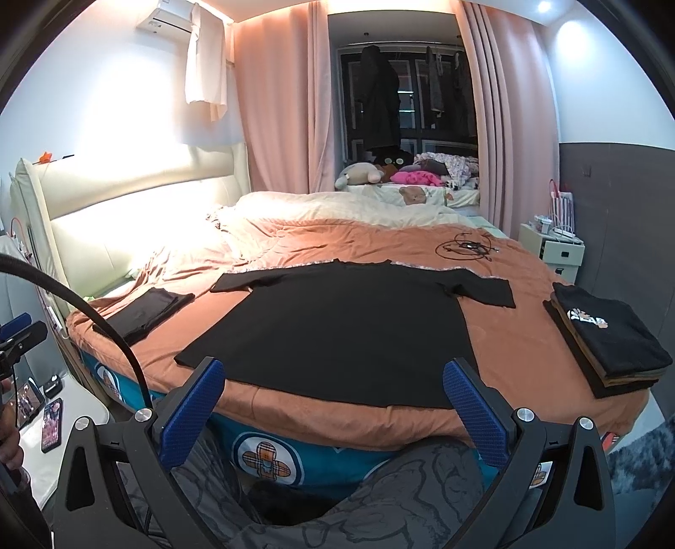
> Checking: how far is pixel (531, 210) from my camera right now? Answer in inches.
61.9 in
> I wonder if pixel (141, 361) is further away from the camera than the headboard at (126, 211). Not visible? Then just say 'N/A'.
No
